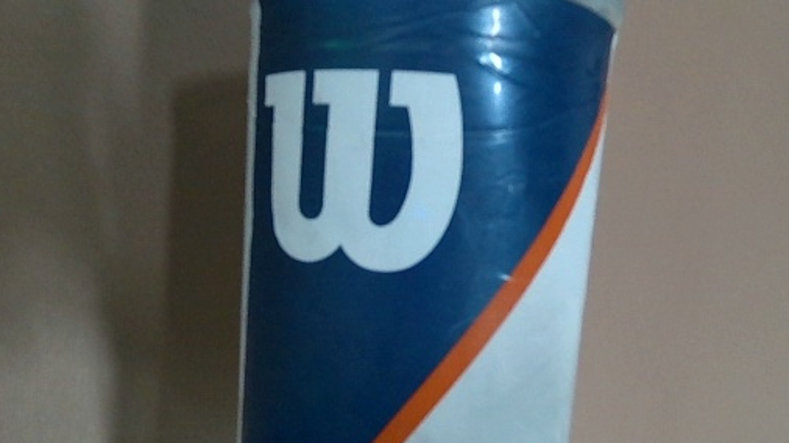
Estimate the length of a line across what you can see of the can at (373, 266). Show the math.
Physical span ~ 6.1 cm
Opposite edges: (246, 262), (585, 273)
Apparent span = sqrt((585 - 246)**2 + (273 - 262)**2) = 339 px
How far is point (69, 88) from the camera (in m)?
0.151
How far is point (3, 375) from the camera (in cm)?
16.0
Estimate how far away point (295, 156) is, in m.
0.099
